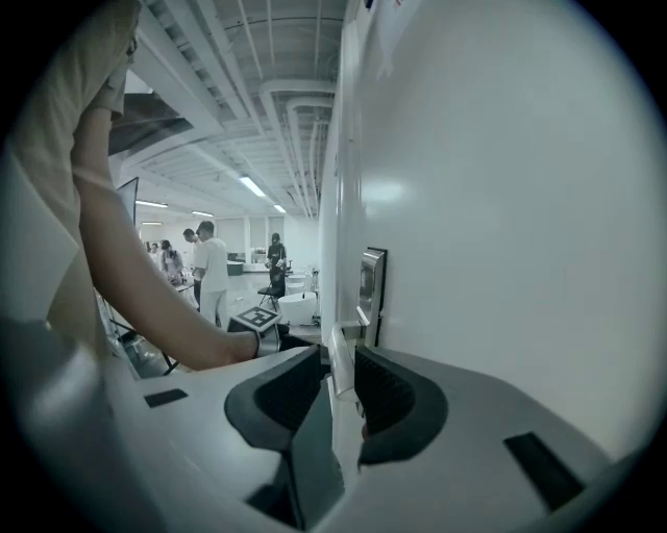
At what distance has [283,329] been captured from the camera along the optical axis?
9.22 inches

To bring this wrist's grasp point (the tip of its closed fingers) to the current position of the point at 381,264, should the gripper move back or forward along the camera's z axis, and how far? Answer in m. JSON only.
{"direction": "forward", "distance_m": 0.085}

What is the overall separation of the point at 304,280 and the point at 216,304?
2076 millimetres

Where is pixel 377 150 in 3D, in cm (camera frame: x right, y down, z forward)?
(6.5, -17.7, 19.9)

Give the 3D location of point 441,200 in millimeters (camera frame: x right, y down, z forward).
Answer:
(78, -50, 97)

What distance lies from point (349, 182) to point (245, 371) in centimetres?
36.5

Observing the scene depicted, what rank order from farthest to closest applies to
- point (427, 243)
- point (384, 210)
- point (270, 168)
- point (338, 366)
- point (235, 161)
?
point (270, 168) > point (235, 161) > point (384, 210) > point (338, 366) > point (427, 243)

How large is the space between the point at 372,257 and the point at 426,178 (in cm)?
11.8

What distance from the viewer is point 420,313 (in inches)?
4.91

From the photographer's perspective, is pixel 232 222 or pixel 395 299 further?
pixel 232 222

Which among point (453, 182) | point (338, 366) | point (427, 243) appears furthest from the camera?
point (338, 366)

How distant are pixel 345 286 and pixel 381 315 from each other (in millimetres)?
184

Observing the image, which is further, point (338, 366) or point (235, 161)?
point (235, 161)

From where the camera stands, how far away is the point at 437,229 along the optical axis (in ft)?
0.342

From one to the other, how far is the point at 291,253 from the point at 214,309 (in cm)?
289.9

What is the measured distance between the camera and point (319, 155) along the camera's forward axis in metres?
1.760

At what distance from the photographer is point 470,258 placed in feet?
0.249

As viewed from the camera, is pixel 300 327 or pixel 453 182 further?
pixel 300 327

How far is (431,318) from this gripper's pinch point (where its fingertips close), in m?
0.085

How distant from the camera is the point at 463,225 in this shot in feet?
0.262

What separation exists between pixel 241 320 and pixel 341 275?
0.245 metres

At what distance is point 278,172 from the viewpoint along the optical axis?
8.690 feet

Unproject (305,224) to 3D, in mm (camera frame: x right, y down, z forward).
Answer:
(-804, -1251, 4338)

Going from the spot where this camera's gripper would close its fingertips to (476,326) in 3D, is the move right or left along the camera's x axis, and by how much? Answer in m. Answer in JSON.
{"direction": "right", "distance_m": 0.089}

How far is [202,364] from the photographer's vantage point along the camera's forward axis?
0.478ft

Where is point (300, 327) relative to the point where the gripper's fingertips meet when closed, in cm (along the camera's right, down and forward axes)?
(-57.2, 96.9, 248.6)

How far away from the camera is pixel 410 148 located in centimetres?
12.4
